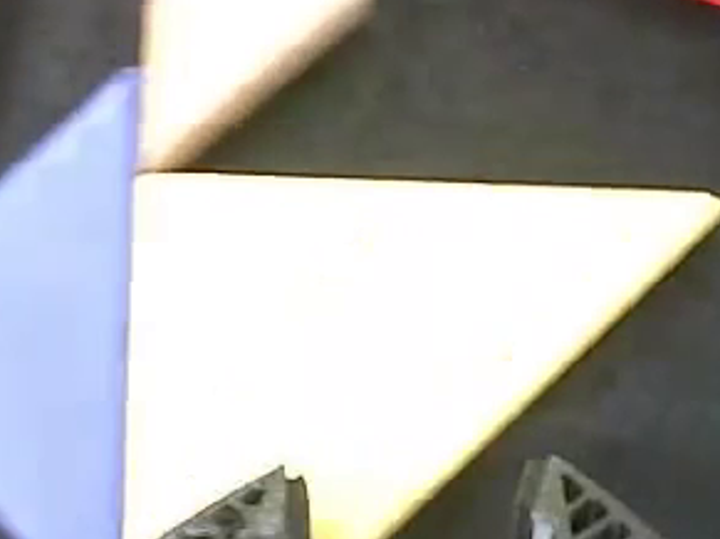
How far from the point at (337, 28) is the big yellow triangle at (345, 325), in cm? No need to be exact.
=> about 4 centimetres
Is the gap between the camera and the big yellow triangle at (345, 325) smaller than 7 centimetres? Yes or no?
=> no
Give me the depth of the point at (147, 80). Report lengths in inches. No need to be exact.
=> about 5 inches
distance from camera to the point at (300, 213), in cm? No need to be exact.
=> about 13 centimetres
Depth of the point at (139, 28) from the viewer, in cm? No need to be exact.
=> about 14 centimetres
